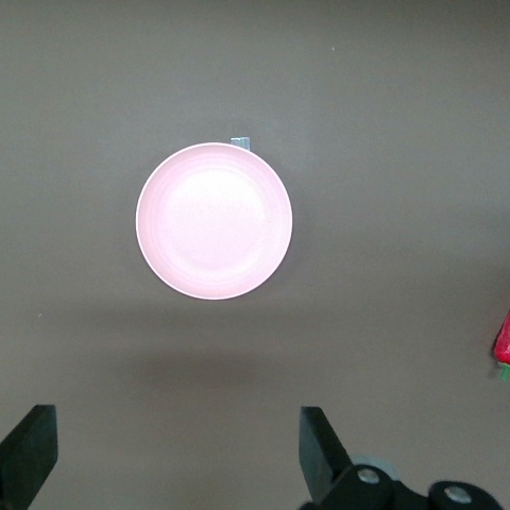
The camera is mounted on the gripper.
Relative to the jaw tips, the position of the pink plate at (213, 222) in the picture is higher.
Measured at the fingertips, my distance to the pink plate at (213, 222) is 39.1 centimeters.
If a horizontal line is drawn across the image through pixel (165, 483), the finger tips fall above it.
